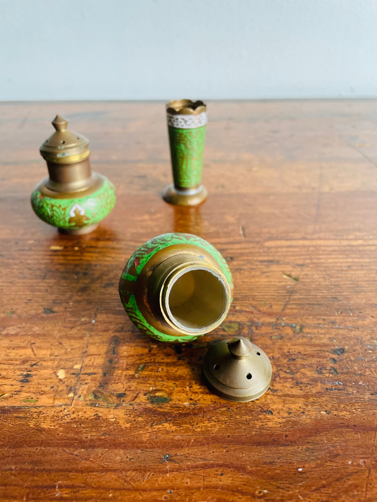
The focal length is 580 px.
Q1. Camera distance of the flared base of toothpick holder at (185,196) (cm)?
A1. roughly 34.1 centimetres

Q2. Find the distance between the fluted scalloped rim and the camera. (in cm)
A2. roughly 33.0 centimetres

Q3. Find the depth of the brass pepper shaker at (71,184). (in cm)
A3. roughly 29.6 centimetres

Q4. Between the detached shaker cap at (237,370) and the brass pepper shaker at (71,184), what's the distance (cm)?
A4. roughly 13.3 centimetres

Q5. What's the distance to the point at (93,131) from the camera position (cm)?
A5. roughly 43.9 centimetres

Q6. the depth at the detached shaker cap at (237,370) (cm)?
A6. roughly 22.4 centimetres

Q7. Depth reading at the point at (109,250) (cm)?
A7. roughly 30.1 centimetres

